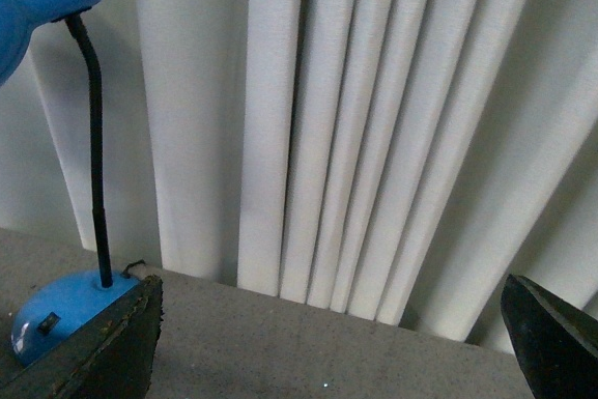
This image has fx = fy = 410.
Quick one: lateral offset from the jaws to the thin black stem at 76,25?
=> 17.2 centimetres left.
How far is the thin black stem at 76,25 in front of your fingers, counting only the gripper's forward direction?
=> 25.3 centimetres.
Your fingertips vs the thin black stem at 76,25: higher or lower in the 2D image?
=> Lower.
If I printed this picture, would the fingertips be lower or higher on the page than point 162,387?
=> Higher.
